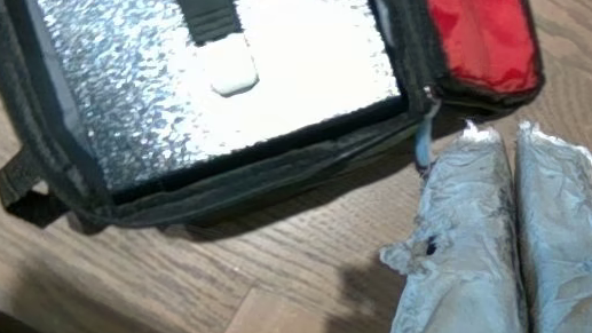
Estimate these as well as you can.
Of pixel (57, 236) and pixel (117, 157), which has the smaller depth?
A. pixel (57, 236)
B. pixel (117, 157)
B
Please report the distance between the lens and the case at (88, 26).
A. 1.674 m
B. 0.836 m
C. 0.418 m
C
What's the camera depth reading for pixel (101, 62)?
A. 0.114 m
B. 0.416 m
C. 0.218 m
B
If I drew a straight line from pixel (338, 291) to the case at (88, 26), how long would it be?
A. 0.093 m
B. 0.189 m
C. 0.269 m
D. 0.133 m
C
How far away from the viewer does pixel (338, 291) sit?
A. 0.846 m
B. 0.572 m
B
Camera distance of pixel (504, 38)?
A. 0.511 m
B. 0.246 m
A
